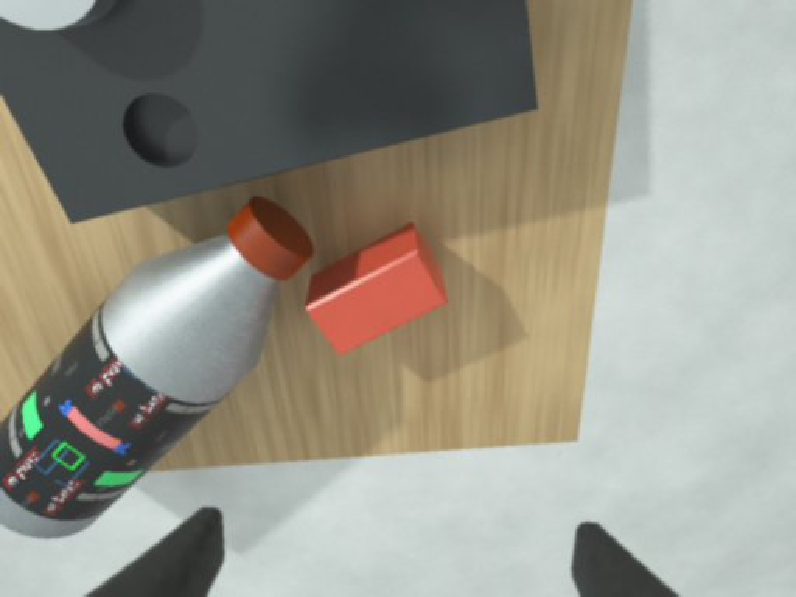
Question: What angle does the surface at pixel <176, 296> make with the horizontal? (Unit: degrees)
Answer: 43

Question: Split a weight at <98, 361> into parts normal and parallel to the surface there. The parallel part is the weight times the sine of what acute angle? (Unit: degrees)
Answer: 38

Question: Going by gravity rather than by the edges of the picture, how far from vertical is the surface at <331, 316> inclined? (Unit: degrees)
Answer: 90

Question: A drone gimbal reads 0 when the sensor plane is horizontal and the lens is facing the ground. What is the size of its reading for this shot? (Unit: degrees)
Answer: 29

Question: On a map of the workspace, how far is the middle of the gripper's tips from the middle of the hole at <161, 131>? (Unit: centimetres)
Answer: 8

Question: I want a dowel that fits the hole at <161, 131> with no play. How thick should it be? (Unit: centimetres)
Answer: 2

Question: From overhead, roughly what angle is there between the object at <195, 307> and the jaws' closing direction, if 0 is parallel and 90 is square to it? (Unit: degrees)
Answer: 47

